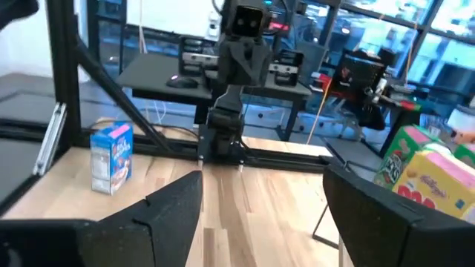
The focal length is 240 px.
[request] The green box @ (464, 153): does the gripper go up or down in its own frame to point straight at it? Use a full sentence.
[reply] In the end effector's frame, the vertical direction toward the green box @ (464, 153) is down.
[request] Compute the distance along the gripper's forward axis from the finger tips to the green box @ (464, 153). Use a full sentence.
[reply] For the fingertips to be even with the green box @ (464, 153), the arm must advance 19 centimeters.
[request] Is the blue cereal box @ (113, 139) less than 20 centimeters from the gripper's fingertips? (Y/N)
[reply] N.
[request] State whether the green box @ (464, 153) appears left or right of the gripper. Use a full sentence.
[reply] With respect to the fingers, the green box @ (464, 153) is located on the right.
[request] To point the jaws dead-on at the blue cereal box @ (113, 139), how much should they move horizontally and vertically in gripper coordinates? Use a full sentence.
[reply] To line the gripper up with the blue cereal box @ (113, 139) in its own frame, it should move 24 centimeters left and 10 centimeters down.
